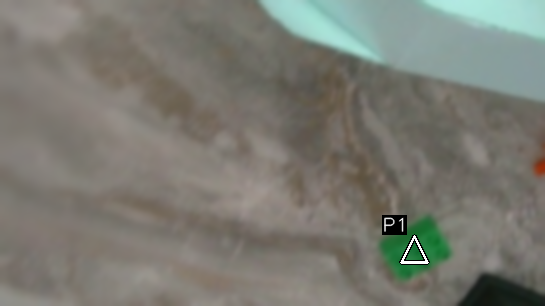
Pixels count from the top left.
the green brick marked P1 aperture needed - 5.0 centimetres
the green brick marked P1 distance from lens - 39.2 centimetres
